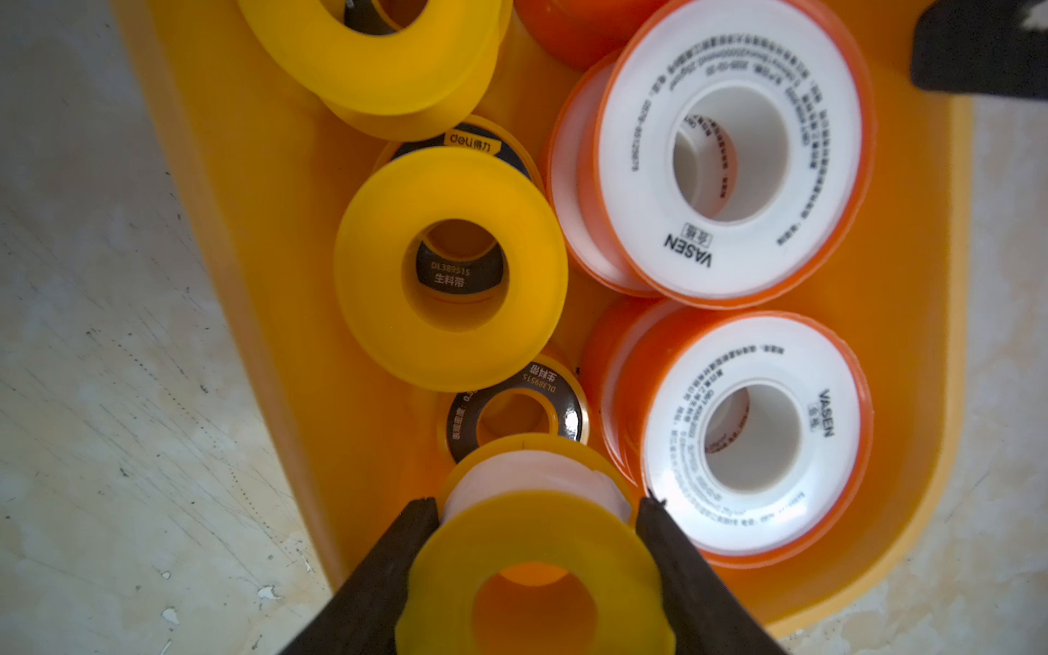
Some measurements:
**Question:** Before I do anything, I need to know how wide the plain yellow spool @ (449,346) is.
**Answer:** Around 56 mm across.

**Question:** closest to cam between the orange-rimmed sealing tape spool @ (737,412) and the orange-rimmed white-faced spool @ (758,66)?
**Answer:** The nearer one is the orange-rimmed white-faced spool.

